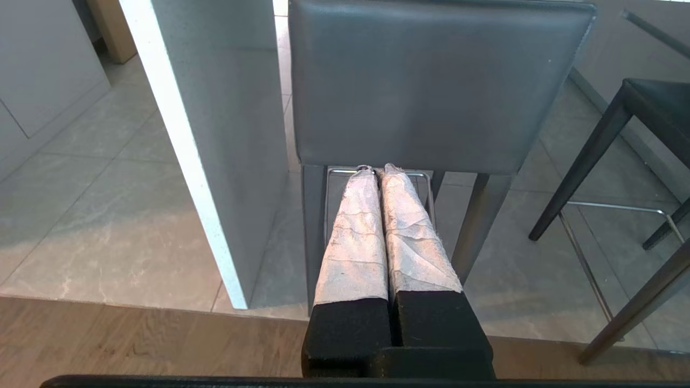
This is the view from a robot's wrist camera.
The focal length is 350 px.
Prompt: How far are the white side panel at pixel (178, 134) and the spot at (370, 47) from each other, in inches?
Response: That's roughly 12.4 in.

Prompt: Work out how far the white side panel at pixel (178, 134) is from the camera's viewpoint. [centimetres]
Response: Depth: 53.1 cm.

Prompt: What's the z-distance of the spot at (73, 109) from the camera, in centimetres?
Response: It's about 150.0 cm away.

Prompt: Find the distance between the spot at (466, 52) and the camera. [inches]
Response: The depth is 16.9 in.

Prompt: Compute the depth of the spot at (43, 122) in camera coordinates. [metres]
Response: Somewhere near 1.367 m.

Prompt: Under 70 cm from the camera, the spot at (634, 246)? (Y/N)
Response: N

